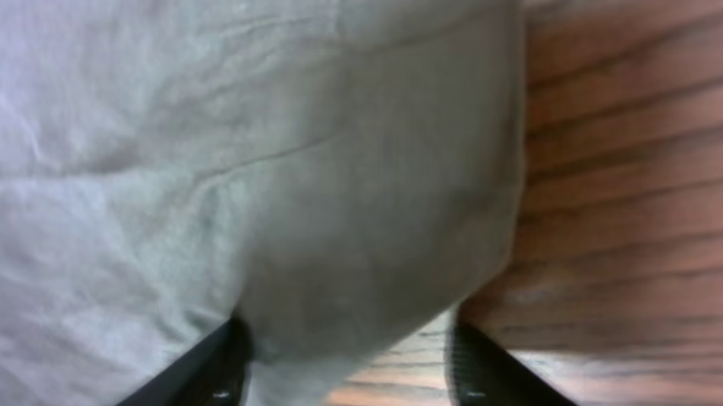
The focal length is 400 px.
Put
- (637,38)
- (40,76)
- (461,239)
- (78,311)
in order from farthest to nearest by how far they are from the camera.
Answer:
1. (78,311)
2. (40,76)
3. (461,239)
4. (637,38)

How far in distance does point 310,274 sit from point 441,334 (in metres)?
0.037

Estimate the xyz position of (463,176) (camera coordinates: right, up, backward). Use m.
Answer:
(0.021, 0.006, -0.085)

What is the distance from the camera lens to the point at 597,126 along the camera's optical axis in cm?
7.7

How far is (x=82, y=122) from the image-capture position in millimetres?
113

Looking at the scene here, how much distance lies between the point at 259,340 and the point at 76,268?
0.079 m

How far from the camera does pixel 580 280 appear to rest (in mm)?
88

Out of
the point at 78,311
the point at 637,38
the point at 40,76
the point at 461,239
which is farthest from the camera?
the point at 78,311

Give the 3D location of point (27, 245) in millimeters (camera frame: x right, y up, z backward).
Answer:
(-127, -16, -146)

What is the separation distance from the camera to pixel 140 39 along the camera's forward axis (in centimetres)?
9.6

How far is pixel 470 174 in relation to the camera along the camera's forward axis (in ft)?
0.277

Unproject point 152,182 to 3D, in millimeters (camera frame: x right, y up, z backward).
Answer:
(-61, 6, -112)

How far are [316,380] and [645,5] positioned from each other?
0.391ft

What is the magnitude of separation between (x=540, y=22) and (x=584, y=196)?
3.5 centimetres

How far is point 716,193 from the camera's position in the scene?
75mm

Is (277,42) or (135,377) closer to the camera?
(277,42)

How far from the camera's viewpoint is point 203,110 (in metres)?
0.098

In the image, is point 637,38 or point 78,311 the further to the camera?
point 78,311

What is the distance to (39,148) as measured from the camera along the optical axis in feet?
0.408

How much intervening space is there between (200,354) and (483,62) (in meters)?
0.076

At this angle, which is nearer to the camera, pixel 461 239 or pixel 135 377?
pixel 461 239

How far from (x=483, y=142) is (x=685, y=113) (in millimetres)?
34

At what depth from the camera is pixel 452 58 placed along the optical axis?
0.077 m
